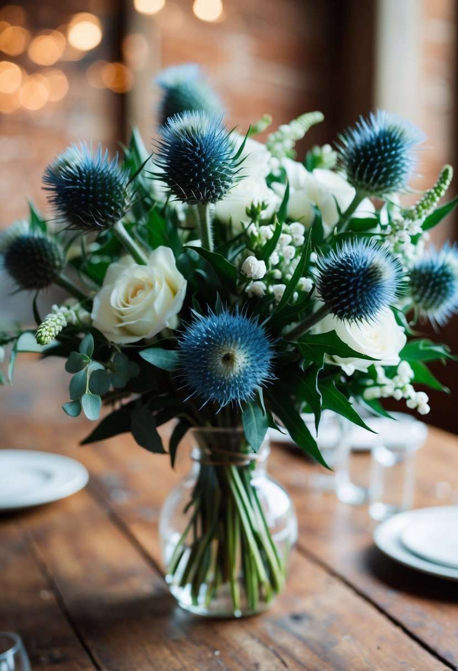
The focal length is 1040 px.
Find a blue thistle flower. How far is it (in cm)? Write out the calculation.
Position in the image: (225, 357)
Endpoints: (178, 339), (271, 375)
Apparent size = √((271 - 178)² + (375 - 339)²) = 100 px
Real size ≈ 7.9 cm
Depth = focal length · real size / apparent size = 1040 · 7.9 / 100 = 82.2 cm
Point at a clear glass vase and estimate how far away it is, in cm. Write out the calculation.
Position in the image: (226, 528)
Endpoints: (226, 616), (227, 429)
Apparent size = √((227 - 226)² + (616 - 429)²) = 187 px
Real size ≈ 17.5 cm
Depth = focal length · real size / apparent size = 1040 · 17.5 / 187 = 97.3 cm
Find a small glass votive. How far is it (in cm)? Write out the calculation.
Position in the image: (394, 470)
Endpoints: (380, 520), (411, 419)
Apparent size = √((411 - 380)² + (520 - 419)²) = 106 px
Real size ≈ 12.9 cm
Depth = focal length · real size / apparent size = 1040 · 12.9 / 106 = 126.6 cm
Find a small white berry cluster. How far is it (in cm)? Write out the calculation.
Position in the image: (276, 261)
Endpoints: (275, 301), (284, 224)
Apparent size = √((284 - 275)² + (301 - 224)²) = 78 px
Real size ≈ 6.7 cm
Depth = focal length · real size / apparent size = 1040 · 6.7 / 78 = 89.3 cm
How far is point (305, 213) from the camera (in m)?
0.947
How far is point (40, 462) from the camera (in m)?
1.368
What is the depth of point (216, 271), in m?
0.895
